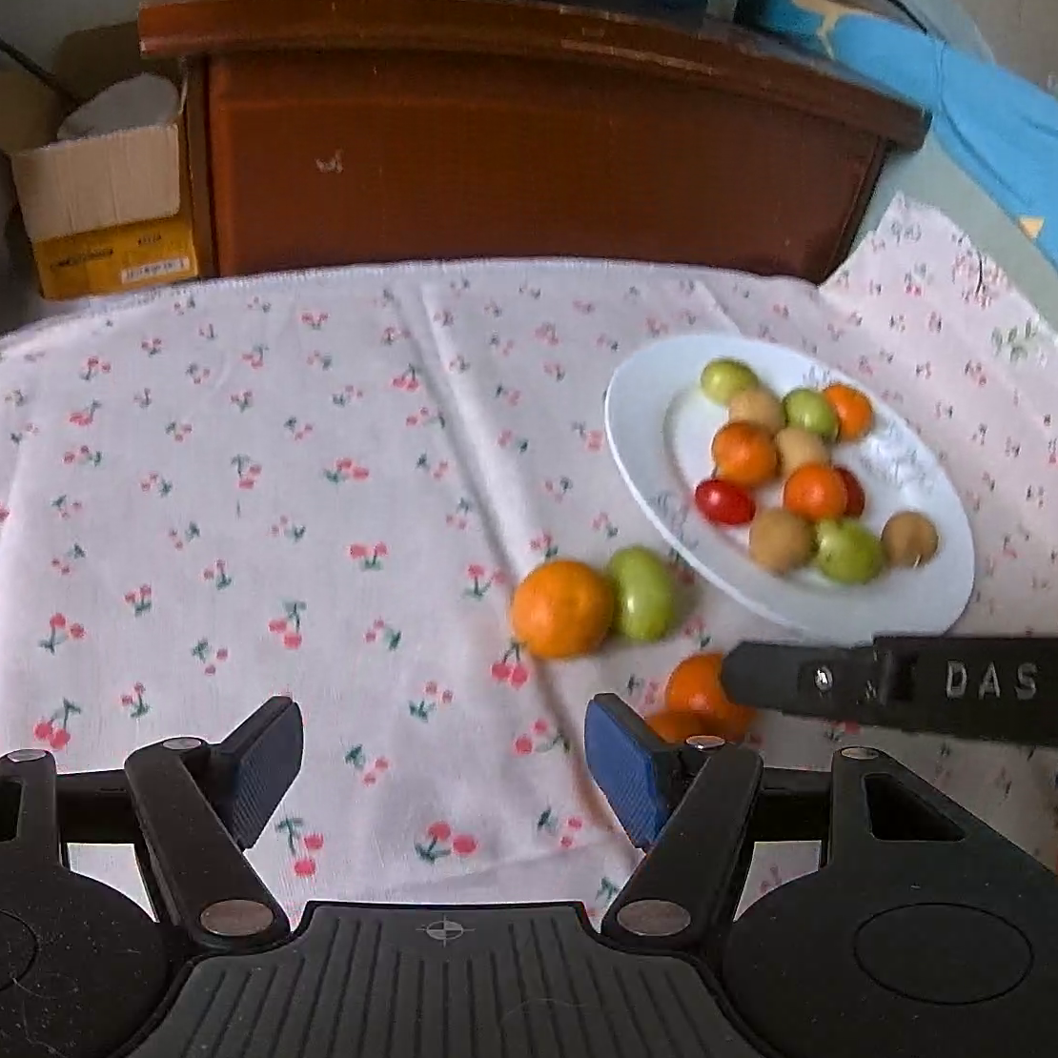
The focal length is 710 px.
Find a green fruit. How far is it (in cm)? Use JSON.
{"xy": [644, 593], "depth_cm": 24.1}
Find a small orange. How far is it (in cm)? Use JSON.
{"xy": [699, 689], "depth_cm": 21.5}
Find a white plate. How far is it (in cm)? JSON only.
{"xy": [913, 591], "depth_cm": 27.1}
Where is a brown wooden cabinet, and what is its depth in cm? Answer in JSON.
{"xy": [523, 157], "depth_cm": 35.7}
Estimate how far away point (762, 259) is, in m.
0.45
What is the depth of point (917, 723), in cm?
11.8
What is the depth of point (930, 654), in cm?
11.8
